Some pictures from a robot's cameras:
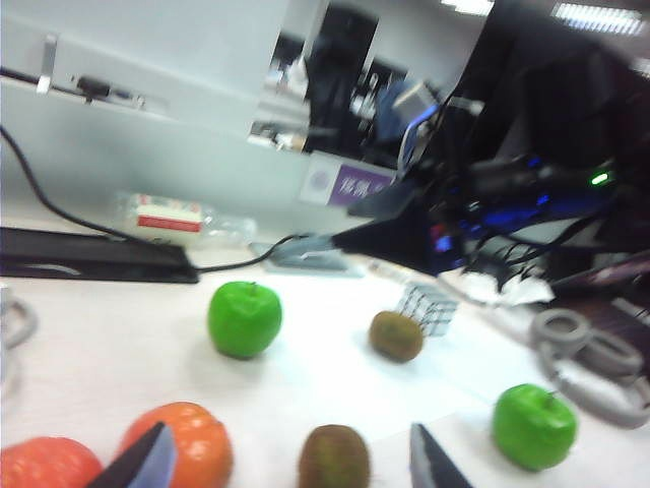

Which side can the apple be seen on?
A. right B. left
A

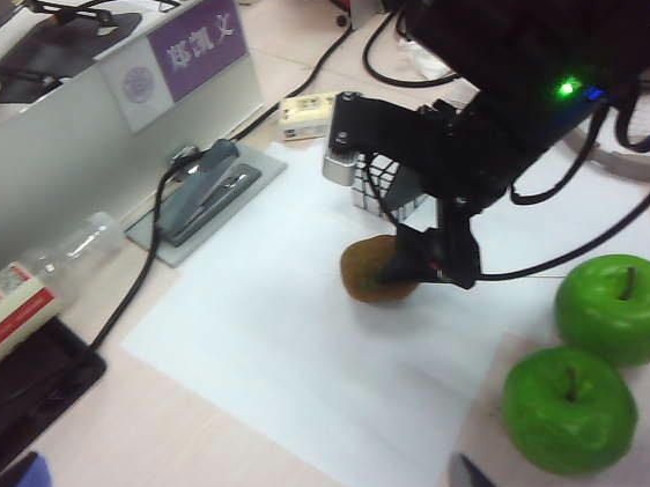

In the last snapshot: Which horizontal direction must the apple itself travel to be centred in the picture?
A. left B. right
A

